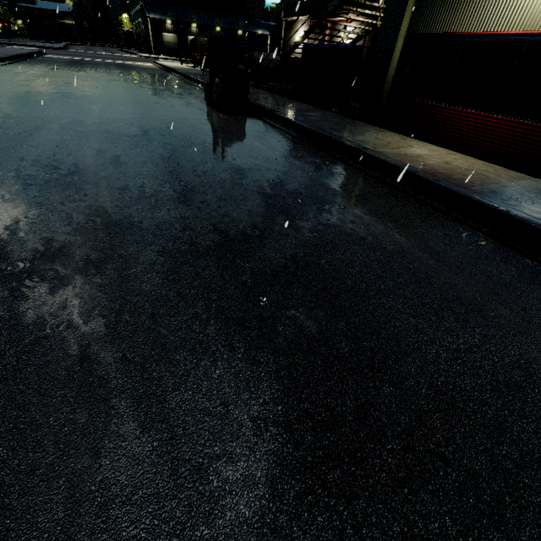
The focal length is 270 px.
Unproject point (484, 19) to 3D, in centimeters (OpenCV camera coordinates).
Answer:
(516, -606, 652)

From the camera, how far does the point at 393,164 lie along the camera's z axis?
566 cm

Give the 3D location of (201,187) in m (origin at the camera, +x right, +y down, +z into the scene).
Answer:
(-1.15, -1.39, 4.53)

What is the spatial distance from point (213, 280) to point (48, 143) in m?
5.72

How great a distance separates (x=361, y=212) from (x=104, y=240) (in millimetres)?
3593

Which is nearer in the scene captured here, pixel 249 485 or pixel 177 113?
pixel 249 485

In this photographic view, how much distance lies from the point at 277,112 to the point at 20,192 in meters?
8.41

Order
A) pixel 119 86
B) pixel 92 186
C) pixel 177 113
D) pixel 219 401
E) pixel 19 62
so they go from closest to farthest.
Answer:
pixel 219 401, pixel 92 186, pixel 177 113, pixel 119 86, pixel 19 62

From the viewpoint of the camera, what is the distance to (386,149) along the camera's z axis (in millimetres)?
6734

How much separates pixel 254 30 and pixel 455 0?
6587cm

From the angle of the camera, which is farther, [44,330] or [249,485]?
[44,330]

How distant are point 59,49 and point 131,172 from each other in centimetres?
5601

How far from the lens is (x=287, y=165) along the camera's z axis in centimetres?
588

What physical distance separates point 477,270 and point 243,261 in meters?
2.81

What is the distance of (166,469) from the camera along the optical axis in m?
1.47

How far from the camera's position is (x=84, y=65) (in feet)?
72.5

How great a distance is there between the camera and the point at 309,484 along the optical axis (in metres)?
1.47

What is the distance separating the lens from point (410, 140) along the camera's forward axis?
309 inches

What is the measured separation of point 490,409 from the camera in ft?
6.22

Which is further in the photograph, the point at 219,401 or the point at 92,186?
the point at 92,186

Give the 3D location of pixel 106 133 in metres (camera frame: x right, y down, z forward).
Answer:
(-3.99, -3.33, 6.60)

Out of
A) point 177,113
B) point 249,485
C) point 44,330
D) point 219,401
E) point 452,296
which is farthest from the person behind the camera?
point 177,113

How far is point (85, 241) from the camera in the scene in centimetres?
304
